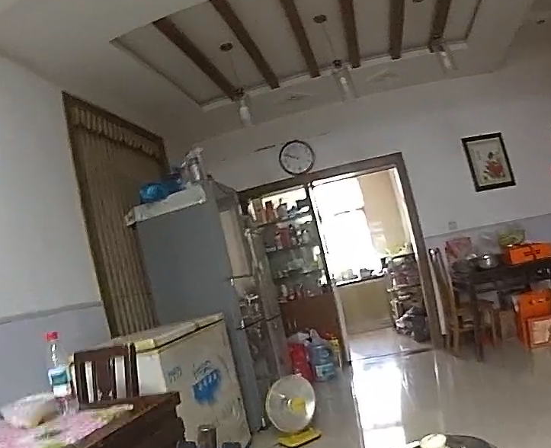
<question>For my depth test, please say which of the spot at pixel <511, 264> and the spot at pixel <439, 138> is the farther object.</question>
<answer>The spot at pixel <439, 138>.</answer>
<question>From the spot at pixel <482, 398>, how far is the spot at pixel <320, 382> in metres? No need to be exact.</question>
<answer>Around 1.8 m.</answer>
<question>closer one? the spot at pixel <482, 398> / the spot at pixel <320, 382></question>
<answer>The spot at pixel <482, 398>.</answer>
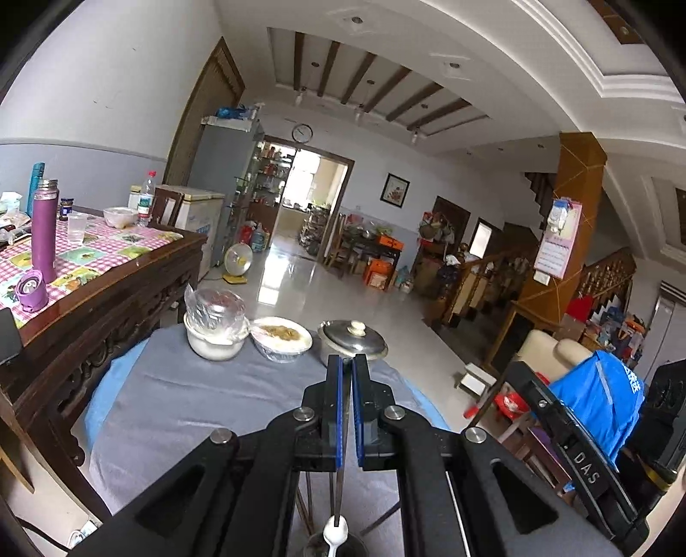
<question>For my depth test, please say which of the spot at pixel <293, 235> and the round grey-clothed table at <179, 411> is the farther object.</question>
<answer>The spot at pixel <293, 235>.</answer>
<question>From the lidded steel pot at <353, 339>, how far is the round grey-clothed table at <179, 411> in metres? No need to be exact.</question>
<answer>Around 0.5 m.</answer>
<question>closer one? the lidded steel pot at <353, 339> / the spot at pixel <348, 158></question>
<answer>The lidded steel pot at <353, 339>.</answer>
